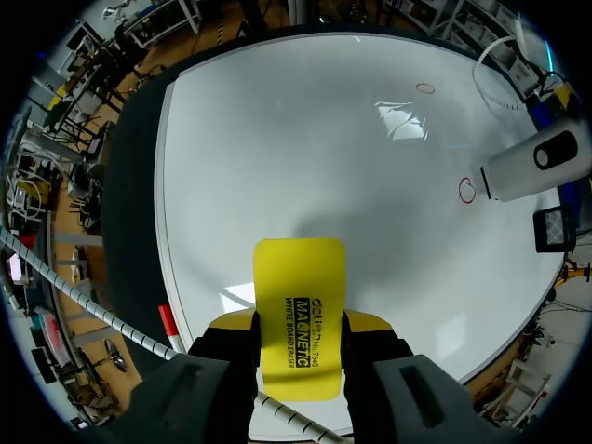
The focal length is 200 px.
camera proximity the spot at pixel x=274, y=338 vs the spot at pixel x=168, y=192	the spot at pixel x=274, y=338
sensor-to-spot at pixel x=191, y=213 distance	18.3 cm
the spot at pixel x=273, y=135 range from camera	18.7 cm
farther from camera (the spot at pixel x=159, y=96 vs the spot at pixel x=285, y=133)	the spot at pixel x=159, y=96
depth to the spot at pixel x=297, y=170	17.9 cm
